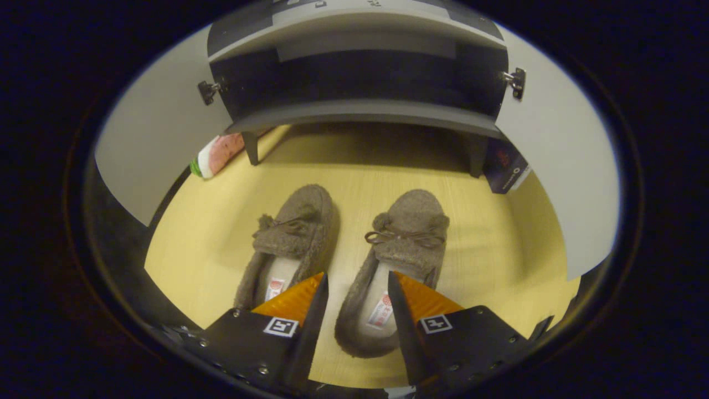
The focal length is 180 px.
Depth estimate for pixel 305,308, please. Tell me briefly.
The scene depth at pixel 305,308 is 86 mm.
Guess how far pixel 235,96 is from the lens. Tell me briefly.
Along the camera's viewing axis, pixel 235,96 is 218 mm out.
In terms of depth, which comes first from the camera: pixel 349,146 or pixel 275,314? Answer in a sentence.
In this photo, of pixel 349,146 and pixel 275,314, the one closer to the camera is pixel 275,314.
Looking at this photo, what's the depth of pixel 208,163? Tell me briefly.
Pixel 208,163 lies at roughly 284 mm from the camera.
